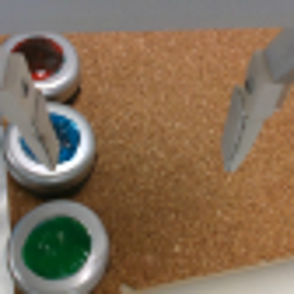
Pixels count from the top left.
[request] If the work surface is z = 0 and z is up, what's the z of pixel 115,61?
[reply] 0 millimeters
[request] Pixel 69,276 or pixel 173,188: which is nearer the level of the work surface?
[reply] pixel 173,188
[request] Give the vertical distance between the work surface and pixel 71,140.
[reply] 40 millimeters
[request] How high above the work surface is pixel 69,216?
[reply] 39 millimeters
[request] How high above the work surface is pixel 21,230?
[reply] 35 millimeters
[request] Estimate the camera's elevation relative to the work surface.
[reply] 296 millimeters
